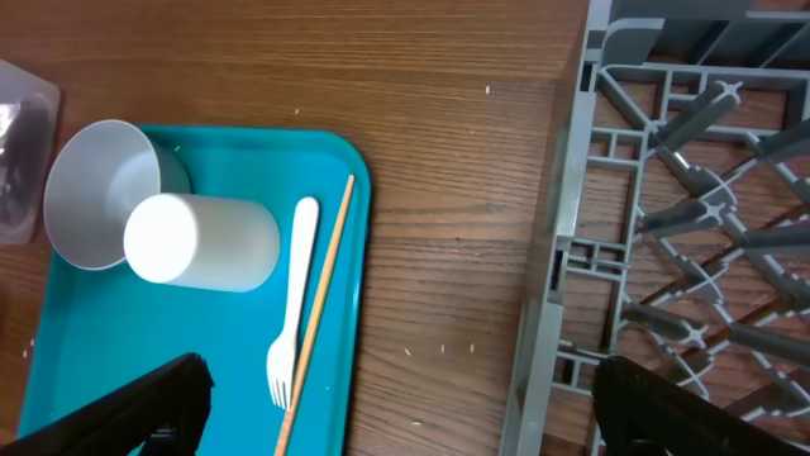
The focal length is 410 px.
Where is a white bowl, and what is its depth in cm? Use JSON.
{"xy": [114, 170], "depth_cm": 36.3}
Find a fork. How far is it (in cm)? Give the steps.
Position in the image: (282, 350)
Opposite edges: (275, 403), (305, 198)
Size in the image = sqrt((305 - 275)**2 + (403 - 198)**2) = 207 px
Physical size ~ 15.6 cm
Distance from the camera = focal length * physical size / size in the image = 410 * 15.6 / 207 = 30.9 cm
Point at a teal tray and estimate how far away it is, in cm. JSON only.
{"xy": [122, 323], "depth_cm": 35.8}
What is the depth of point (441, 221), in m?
0.29
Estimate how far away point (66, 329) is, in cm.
37.3
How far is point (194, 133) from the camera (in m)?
0.34
